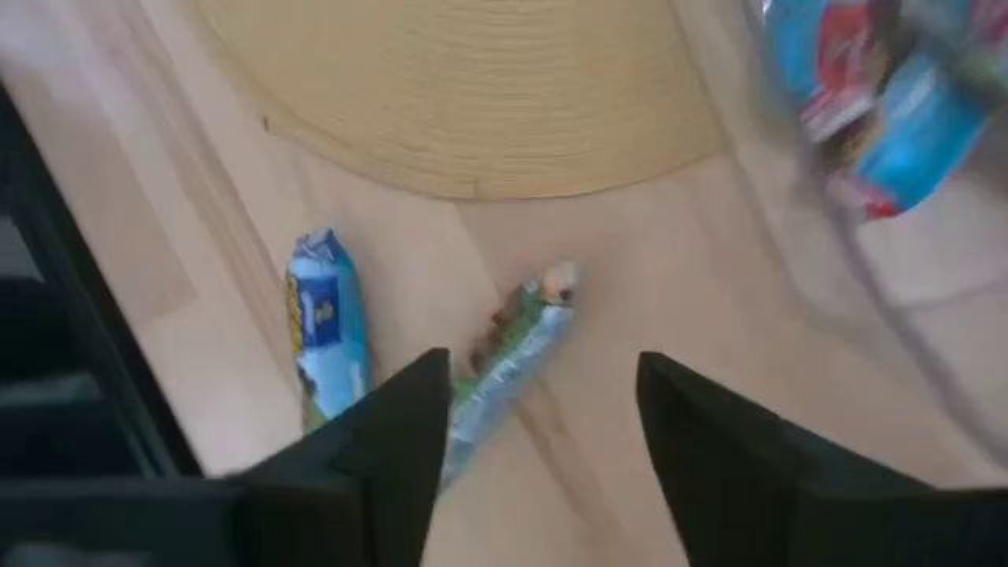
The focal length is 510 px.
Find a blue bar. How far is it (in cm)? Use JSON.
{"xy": [326, 337], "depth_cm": 22.0}
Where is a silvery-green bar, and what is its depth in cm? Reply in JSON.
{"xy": [512, 366], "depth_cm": 20.5}
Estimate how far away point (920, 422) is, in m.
0.204
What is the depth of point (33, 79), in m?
0.269
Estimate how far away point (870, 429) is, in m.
0.208
